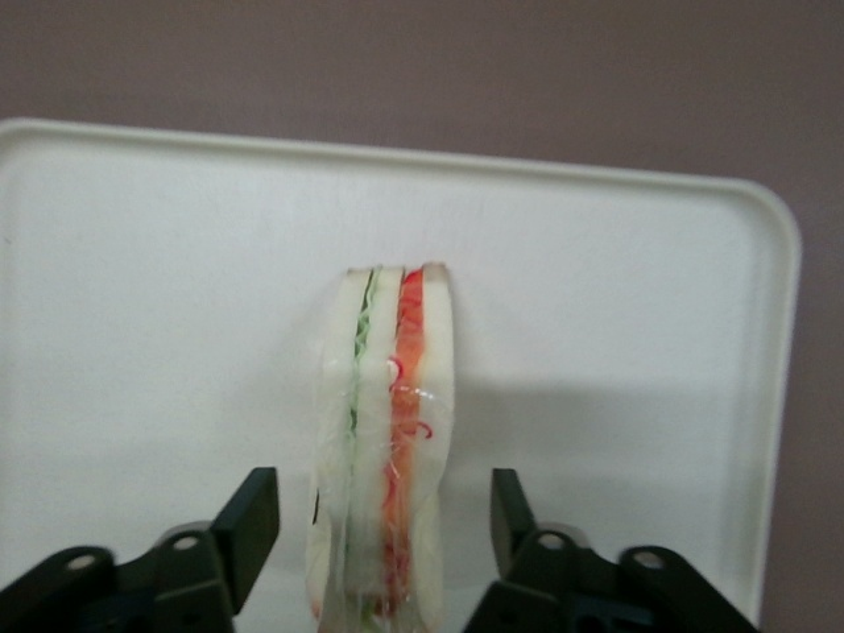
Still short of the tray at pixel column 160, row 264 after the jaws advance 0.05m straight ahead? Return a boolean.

True

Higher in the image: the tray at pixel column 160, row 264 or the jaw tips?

The tray at pixel column 160, row 264

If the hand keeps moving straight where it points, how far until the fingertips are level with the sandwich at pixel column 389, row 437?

0.010m

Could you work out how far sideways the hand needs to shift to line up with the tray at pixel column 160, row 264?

Left by 0.108m

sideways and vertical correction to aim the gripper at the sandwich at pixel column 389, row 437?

Right by 0.000m / up by 0.013m

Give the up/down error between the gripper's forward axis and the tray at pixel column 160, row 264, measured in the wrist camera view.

Up by 0.067m

